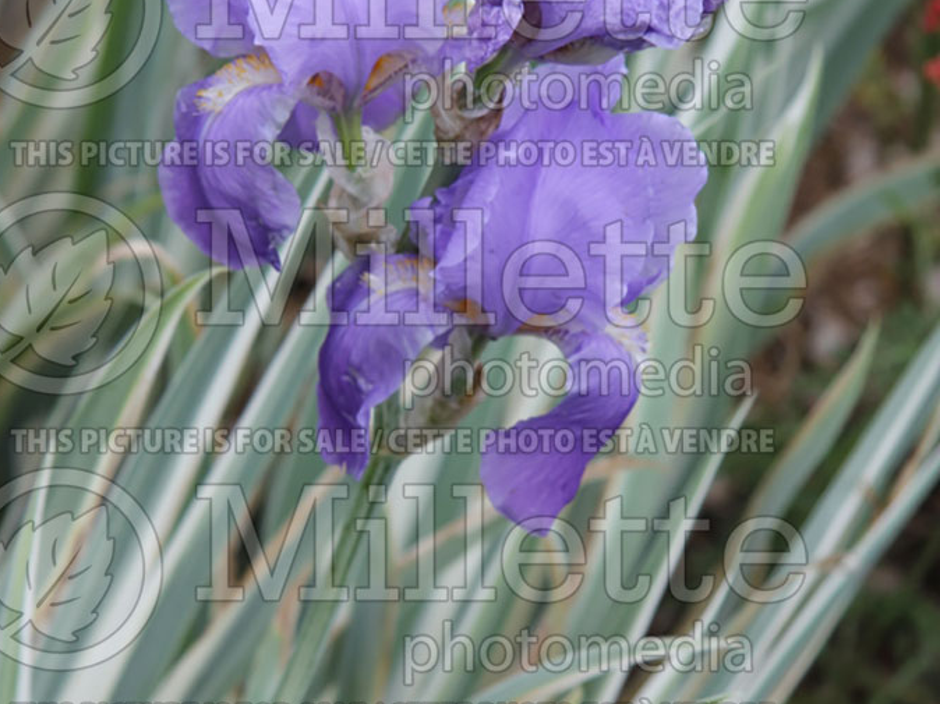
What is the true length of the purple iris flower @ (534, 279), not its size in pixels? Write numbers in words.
Twelve centimetres.

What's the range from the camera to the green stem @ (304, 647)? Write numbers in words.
Seventy-six centimetres.

